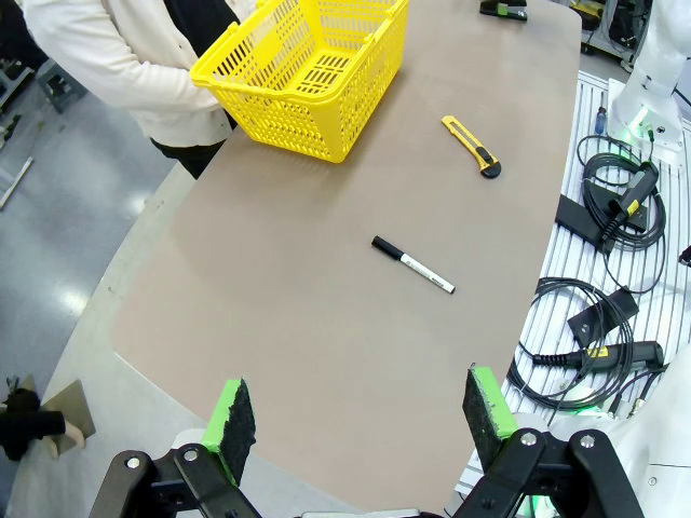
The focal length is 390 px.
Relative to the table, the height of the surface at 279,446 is 0.000 meters.
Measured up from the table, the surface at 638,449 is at 0.105 meters.
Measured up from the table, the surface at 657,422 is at 0.124 meters.
